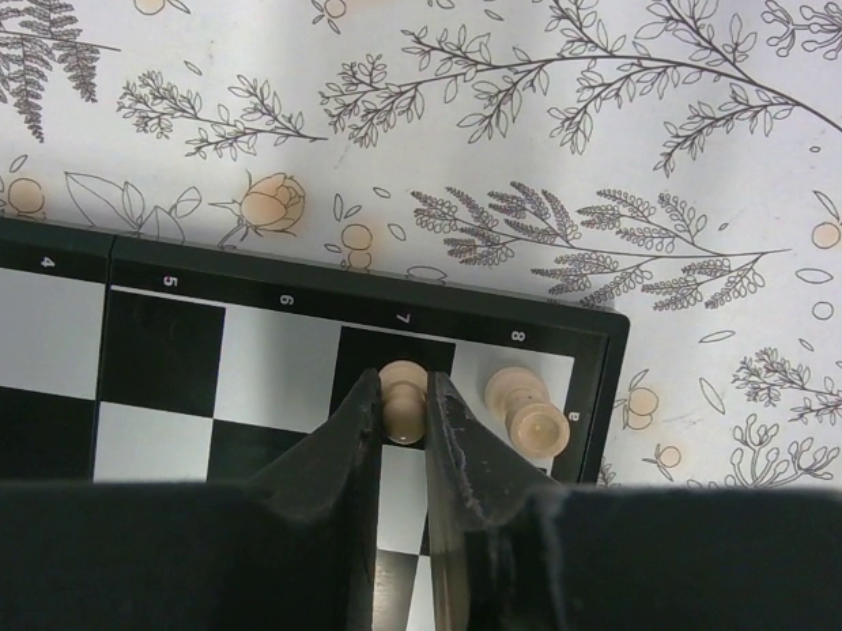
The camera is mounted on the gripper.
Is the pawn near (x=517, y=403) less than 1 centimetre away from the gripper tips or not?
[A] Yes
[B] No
B
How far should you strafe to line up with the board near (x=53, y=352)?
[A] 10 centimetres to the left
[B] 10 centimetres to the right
A
